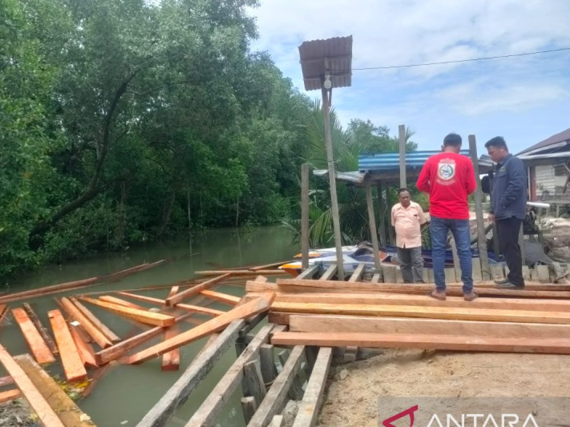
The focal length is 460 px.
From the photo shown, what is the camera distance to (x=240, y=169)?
22243 mm

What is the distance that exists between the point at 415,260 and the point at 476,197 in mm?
1246

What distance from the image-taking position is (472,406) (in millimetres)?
3018

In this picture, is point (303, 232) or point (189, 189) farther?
point (189, 189)

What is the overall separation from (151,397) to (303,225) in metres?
3.28

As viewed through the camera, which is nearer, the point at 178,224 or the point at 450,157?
the point at 450,157

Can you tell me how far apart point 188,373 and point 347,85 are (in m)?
4.67

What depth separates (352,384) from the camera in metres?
3.81

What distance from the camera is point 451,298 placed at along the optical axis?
4.80 meters

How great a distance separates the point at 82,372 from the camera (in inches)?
214

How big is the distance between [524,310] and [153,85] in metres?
13.5

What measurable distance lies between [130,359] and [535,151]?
746 inches

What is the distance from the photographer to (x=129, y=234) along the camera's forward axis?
1929cm

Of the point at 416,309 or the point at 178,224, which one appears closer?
the point at 416,309

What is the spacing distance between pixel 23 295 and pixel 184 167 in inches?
405

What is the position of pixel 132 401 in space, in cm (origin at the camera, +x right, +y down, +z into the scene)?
(-169, 209, 514)

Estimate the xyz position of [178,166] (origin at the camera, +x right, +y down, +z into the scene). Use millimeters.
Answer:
(-4551, -2001, 19841)

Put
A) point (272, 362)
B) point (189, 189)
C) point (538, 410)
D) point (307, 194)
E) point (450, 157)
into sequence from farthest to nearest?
point (189, 189) → point (307, 194) → point (450, 157) → point (272, 362) → point (538, 410)

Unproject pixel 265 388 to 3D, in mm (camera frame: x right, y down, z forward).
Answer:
(-159, 1441, 3817)

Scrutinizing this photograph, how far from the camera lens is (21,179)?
32.4 ft

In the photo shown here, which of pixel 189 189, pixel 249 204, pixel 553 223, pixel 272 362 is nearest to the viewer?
pixel 272 362

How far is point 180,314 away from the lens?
8253 mm

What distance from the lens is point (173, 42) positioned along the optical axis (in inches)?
517
